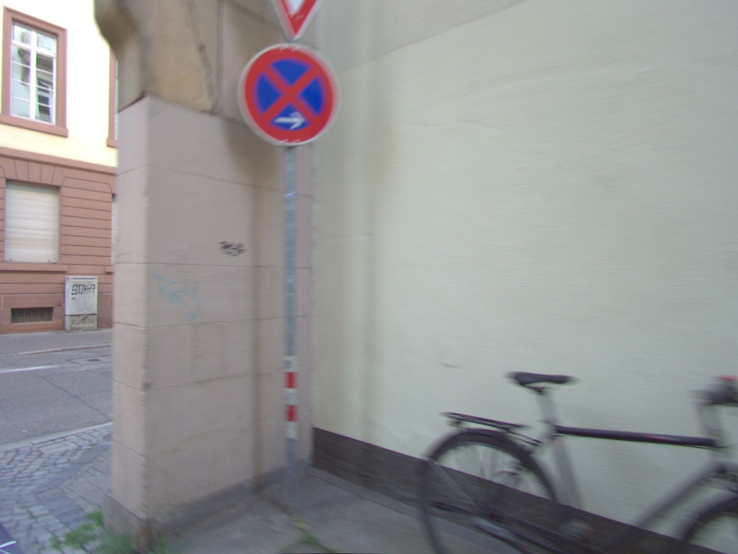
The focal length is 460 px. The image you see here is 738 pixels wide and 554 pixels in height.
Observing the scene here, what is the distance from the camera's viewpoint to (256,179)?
3.01m

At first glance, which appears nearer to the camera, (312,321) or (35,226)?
(312,321)

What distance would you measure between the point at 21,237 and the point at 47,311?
2.09 m

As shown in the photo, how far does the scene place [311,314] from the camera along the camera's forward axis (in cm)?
341

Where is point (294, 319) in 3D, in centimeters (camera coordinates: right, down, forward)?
(-55, 30, 331)

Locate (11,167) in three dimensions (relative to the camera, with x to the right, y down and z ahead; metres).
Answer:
(-9.50, -2.81, 11.46)

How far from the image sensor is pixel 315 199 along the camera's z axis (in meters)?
3.41

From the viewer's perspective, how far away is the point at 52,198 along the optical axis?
40.8 ft

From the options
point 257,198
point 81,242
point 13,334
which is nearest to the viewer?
point 257,198

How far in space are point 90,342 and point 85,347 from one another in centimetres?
71

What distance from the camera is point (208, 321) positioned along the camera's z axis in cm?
1619

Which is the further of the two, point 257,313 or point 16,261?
point 16,261

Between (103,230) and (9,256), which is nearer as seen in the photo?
(9,256)

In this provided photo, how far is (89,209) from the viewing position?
1300 cm

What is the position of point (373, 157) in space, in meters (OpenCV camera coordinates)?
(0.02, -0.80, 3.16)

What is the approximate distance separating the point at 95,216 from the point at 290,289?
12.7 metres

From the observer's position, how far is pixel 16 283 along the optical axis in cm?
1159

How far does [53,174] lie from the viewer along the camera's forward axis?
12227 mm

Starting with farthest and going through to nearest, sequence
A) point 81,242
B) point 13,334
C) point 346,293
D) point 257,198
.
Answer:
point 81,242, point 13,334, point 346,293, point 257,198

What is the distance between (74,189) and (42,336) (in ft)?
13.6

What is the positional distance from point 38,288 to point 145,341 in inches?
133

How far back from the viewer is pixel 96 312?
13120 millimetres

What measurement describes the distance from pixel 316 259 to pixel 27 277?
12180mm
